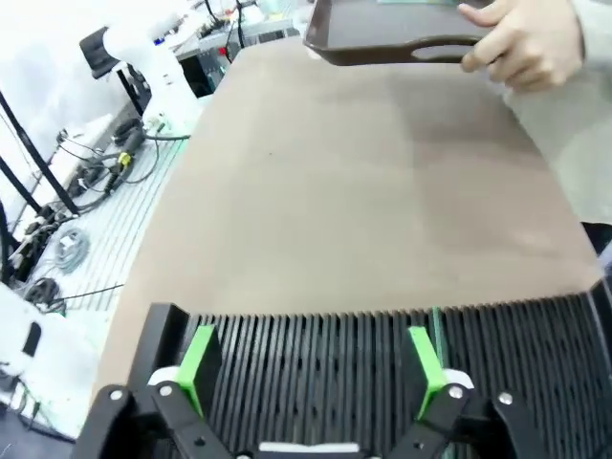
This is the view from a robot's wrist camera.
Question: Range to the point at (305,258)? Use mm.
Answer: 385

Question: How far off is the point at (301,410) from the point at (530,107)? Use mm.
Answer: 520

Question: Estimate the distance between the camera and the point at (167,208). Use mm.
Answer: 507

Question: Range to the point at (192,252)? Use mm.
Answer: 434

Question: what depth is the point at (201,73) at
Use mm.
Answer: 2374

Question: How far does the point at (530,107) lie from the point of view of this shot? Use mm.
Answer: 424

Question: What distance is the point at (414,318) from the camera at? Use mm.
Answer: 291

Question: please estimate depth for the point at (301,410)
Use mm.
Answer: 262

